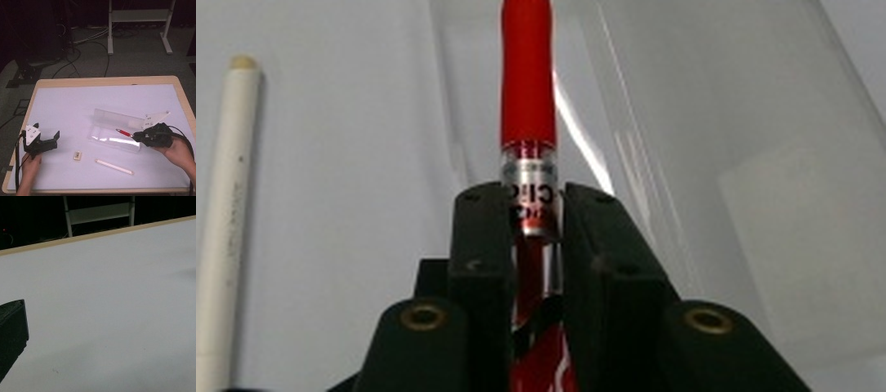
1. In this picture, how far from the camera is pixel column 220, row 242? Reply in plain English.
The scene depth at pixel column 220, row 242 is 18.2 cm.
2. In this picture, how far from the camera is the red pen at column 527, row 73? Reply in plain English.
The scene depth at the red pen at column 527, row 73 is 10.8 cm.
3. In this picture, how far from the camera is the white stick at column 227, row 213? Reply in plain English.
The scene depth at the white stick at column 227, row 213 is 18.6 cm.
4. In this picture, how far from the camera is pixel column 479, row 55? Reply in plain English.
The scene depth at pixel column 479, row 55 is 24.2 cm.
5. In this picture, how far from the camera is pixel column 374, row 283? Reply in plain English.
The scene depth at pixel column 374, row 283 is 19.5 cm.
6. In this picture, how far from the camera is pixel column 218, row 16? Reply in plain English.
The scene depth at pixel column 218, row 16 is 23.1 cm.
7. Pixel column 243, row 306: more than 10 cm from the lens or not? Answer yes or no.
Yes.
